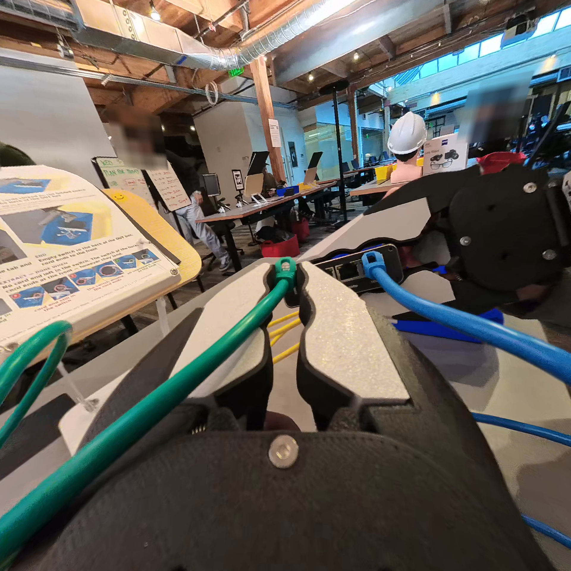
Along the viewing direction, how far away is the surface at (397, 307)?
About 16.7 centimeters.
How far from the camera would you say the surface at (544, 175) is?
About 13.8 centimeters.
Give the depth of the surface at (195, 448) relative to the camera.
About 4.9 centimeters.
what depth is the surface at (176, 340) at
About 7.9 centimeters.
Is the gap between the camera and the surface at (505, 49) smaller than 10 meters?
Yes.
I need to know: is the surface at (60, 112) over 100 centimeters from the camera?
Yes.
